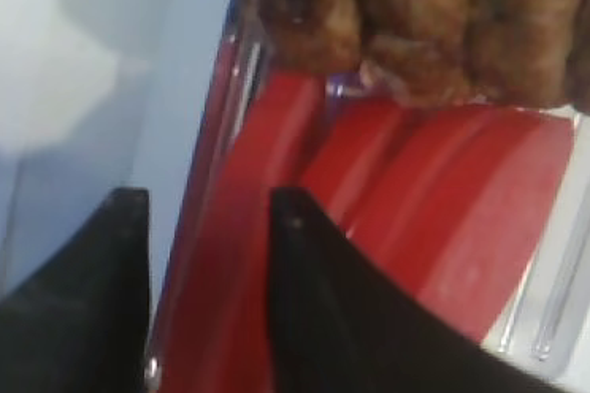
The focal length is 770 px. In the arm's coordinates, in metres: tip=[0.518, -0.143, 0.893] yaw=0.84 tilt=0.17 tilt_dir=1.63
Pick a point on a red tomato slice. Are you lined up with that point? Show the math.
Red tomato slice: pixel (267, 157)
Where the gripper would land: (209, 240)
Gap right in the picture ≈ 0.011 m
Gap up in the picture ≈ 0.011 m
Picture right, in the arm's axes = (cos(yaw), sin(yaw)) = (cos(0.84), sin(0.84)) = (0.667, 0.745)
Picture up, in the arm's axes = (-sin(yaw), cos(yaw)) = (-0.745, 0.667)
Move = gap right · picture right + gap up · picture up = 0.011 · (0.667, 0.745) + 0.011 · (-0.745, 0.667) = (-0.001, 0.016) m
Goal = tip + move = (0.518, -0.143) + (-0.001, 0.016) = (0.517, -0.127) m
Distance to move = √((-0.001)² + 0.016²) = 0.016 m
Lined up (within 0.02 m)? 0.016 < 0.02, so yes
